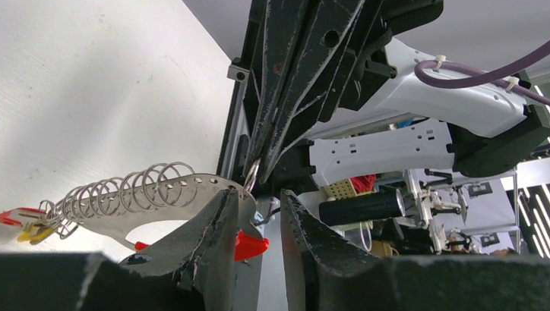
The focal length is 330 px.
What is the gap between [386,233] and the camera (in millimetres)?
3060

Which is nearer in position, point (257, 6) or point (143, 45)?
point (257, 6)

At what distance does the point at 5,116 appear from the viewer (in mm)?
282

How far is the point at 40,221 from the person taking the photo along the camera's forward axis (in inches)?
9.51

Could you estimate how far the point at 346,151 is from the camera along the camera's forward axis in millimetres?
516

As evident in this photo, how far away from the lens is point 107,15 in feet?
1.358

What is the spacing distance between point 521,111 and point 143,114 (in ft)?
1.509

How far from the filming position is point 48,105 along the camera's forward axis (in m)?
0.320

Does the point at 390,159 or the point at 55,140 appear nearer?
the point at 55,140

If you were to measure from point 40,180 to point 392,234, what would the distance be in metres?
3.080

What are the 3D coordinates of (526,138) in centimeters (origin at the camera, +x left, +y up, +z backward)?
(-29.8, 2.0, -40.0)

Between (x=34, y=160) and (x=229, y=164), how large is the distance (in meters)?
0.312

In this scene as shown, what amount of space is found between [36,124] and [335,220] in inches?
28.08

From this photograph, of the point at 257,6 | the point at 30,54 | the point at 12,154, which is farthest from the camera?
the point at 30,54

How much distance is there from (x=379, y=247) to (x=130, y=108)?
336.7 centimetres

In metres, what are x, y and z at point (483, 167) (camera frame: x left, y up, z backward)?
(-0.278, -0.016, -0.448)

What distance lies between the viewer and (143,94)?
43.8cm

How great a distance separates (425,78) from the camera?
33.0 cm

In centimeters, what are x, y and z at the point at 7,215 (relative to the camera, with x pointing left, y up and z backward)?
(21.1, -4.7, -25.0)

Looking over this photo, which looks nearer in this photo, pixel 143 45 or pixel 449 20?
pixel 143 45

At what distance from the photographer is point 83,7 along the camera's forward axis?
1.259ft

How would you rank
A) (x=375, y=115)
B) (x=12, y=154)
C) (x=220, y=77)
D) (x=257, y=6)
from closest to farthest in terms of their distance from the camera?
(x=257, y=6)
(x=12, y=154)
(x=220, y=77)
(x=375, y=115)

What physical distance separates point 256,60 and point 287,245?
13.7 cm
